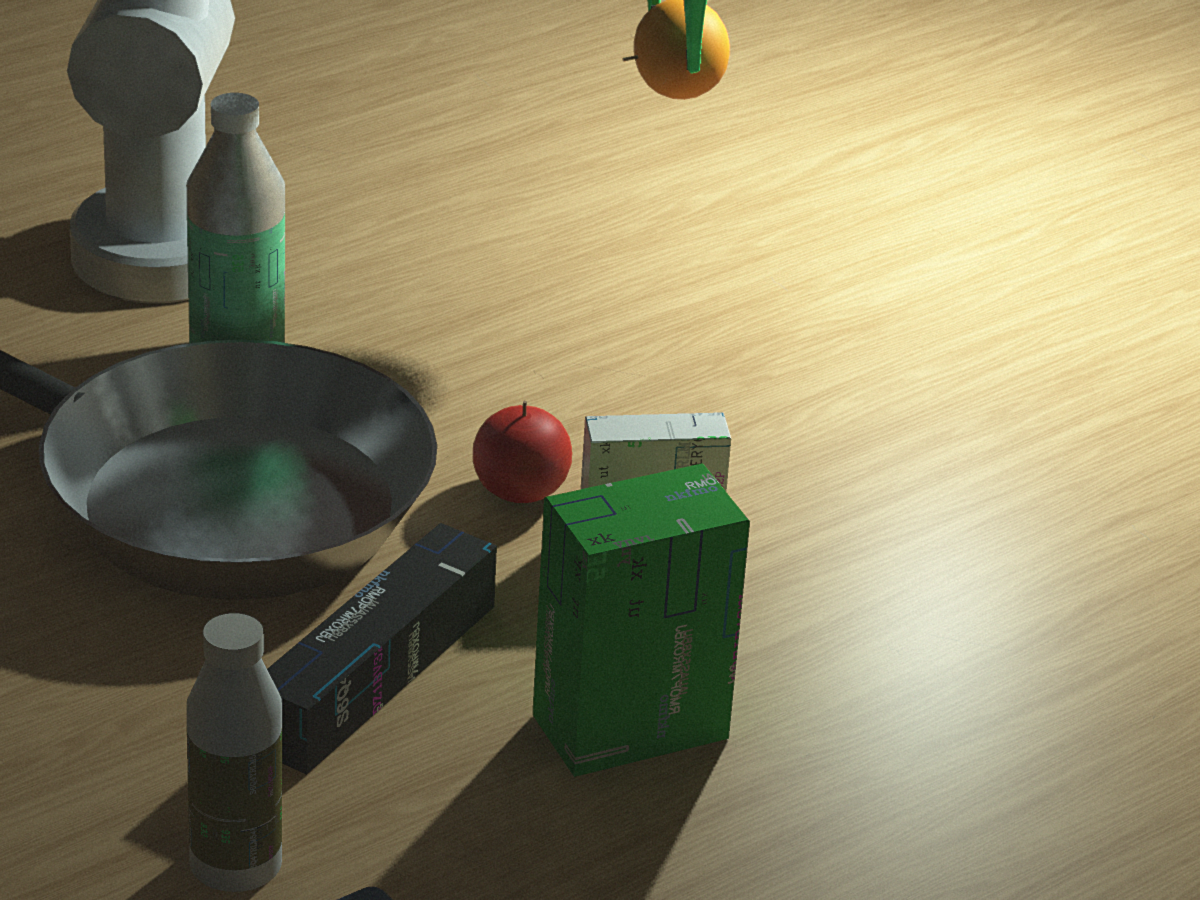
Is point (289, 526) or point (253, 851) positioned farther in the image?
point (289, 526)

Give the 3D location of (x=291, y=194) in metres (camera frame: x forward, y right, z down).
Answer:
(2.316, -0.220, -0.182)

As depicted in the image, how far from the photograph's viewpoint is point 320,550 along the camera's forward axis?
1885 millimetres

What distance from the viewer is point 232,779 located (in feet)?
5.457

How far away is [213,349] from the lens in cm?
206.4

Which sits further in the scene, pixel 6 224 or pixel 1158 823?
pixel 6 224

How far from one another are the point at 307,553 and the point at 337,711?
0.125m

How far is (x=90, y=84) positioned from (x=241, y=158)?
5.57 inches

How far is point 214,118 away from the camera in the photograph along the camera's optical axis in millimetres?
2020

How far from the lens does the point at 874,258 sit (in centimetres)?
228.6

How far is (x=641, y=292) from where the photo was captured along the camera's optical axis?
7.319 feet

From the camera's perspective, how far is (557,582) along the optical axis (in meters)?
1.763

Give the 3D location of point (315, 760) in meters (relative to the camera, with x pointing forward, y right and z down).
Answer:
(1.790, -0.156, 0.171)

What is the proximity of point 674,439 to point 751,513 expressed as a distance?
4.18 inches

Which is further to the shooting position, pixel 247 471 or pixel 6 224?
pixel 6 224

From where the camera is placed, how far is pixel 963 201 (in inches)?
92.95

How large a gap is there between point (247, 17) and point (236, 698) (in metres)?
1.016
